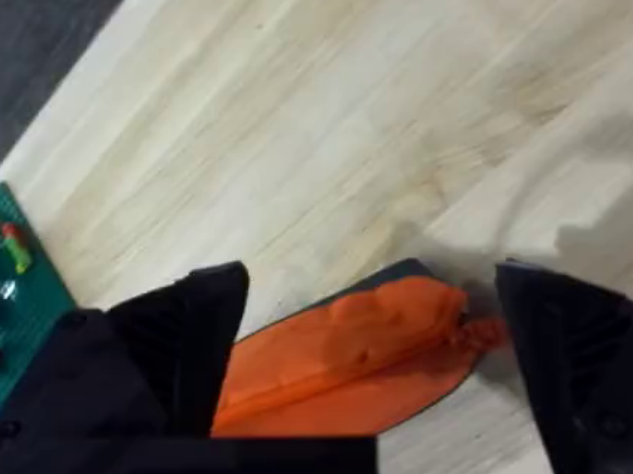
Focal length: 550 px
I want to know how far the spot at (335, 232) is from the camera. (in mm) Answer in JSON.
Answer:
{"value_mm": 362}
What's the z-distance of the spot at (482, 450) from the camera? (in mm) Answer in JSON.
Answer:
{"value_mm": 308}
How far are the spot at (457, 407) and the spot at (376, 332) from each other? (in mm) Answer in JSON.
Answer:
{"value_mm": 82}
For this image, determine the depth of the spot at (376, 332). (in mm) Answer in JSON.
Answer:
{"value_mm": 279}
